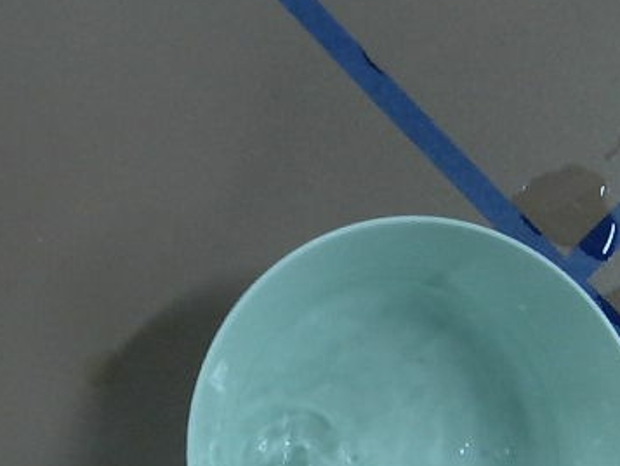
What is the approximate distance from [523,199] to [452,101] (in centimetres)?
4.0

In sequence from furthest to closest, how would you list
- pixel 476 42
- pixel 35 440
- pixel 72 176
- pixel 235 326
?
pixel 476 42 > pixel 72 176 > pixel 35 440 > pixel 235 326

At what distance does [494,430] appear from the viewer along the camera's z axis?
241 millimetres

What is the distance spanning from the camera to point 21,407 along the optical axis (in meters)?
0.238

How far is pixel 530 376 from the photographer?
237mm

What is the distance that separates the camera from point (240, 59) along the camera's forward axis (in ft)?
0.892

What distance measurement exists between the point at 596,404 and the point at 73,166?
173 mm

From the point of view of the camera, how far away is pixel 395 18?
28.0 centimetres

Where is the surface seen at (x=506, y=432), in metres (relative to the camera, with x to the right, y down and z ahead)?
(0.059, 0.060, 0.241)

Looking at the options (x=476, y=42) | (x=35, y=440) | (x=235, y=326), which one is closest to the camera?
(x=235, y=326)

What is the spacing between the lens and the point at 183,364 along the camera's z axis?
0.245 meters

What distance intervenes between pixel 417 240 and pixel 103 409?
10.8 centimetres

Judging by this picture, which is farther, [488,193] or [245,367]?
[488,193]

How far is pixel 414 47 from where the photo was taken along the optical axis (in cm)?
27.8

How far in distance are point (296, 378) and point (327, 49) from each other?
0.112m

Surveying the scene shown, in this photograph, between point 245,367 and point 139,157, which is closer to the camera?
point 245,367

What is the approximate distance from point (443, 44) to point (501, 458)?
0.138 m

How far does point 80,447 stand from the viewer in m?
0.237

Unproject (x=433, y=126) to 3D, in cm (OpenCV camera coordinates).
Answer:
(4.1, -3.5, 27.2)

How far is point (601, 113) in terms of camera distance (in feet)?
0.910

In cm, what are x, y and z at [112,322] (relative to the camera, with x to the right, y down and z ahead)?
(-6.2, 2.8, 24.7)

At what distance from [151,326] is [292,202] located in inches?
2.37

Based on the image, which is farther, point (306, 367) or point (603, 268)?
point (603, 268)
